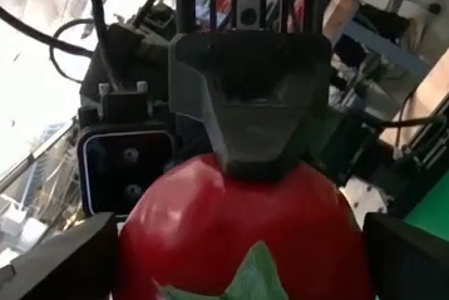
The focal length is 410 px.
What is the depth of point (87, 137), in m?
0.187
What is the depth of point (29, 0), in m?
4.049
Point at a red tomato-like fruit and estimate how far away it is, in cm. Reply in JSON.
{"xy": [212, 226], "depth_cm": 8.4}
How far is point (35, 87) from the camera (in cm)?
438.5
